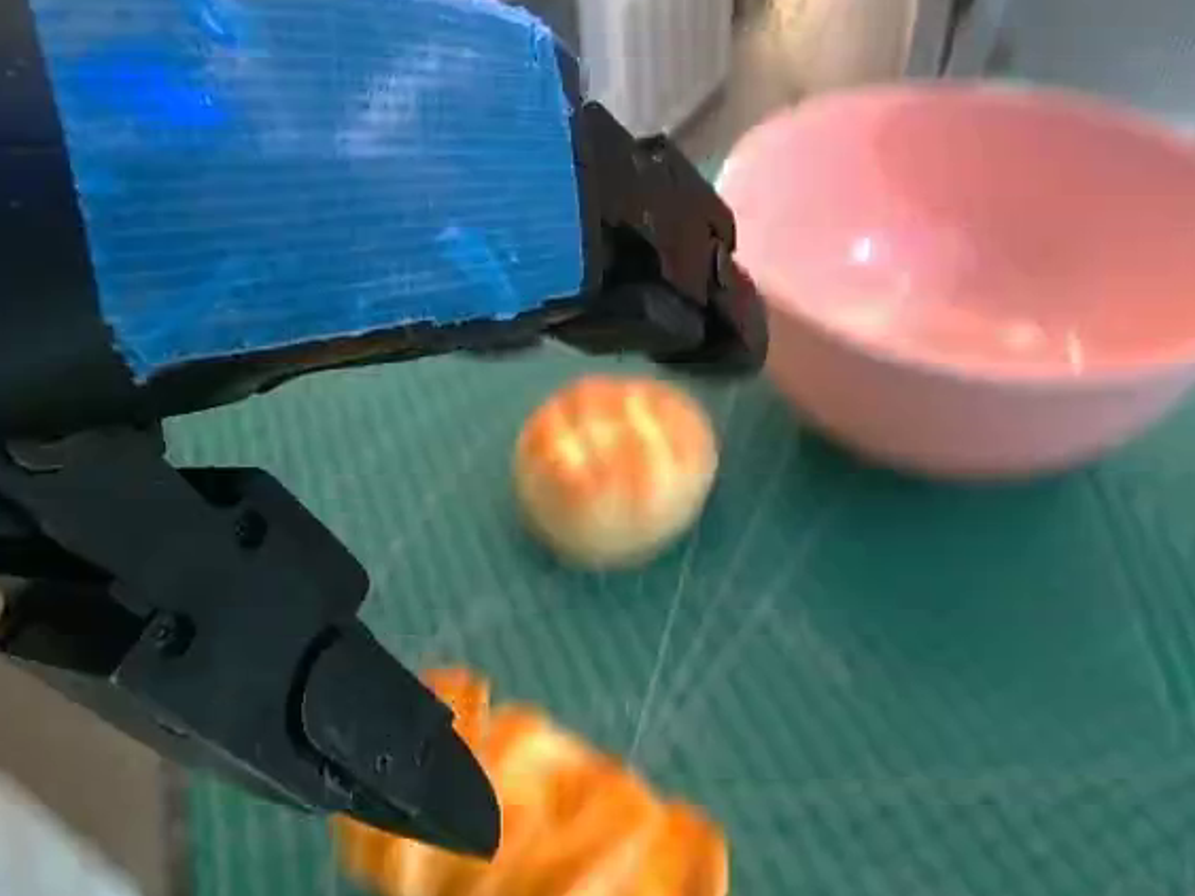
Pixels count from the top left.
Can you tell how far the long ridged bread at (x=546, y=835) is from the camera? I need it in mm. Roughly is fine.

204

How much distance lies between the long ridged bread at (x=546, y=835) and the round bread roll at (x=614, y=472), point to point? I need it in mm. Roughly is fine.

127

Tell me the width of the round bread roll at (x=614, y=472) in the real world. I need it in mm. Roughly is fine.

75

